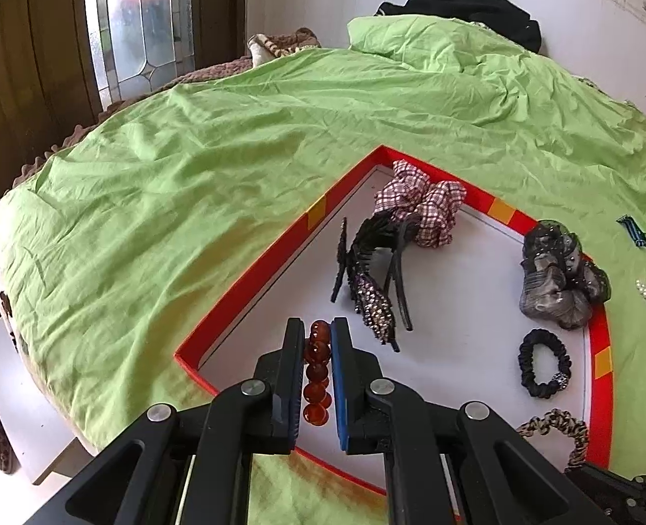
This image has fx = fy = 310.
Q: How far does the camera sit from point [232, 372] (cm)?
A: 15.4
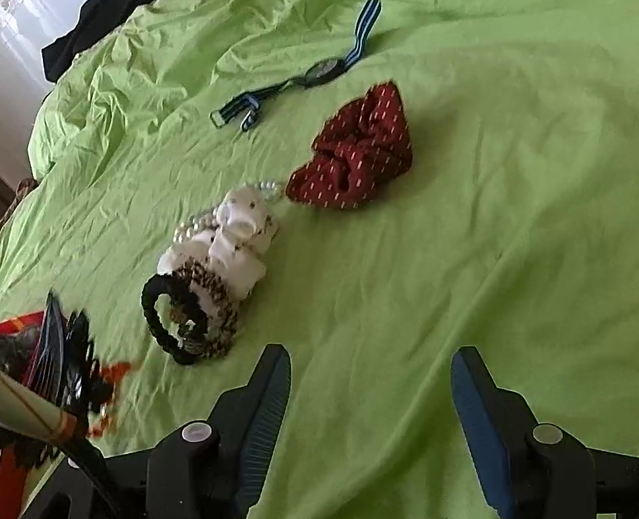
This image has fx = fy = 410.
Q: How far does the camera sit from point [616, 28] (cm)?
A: 18.8
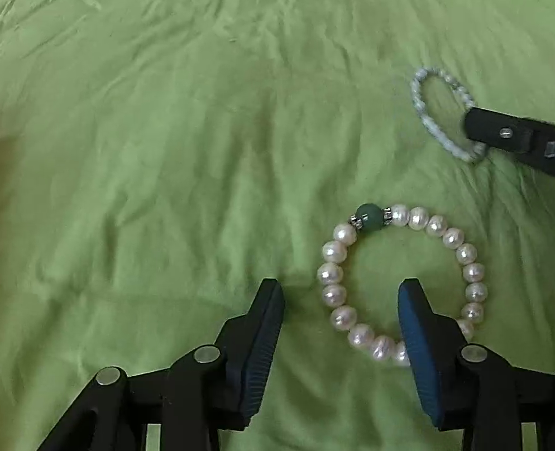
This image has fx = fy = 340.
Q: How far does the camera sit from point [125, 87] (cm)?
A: 14.8
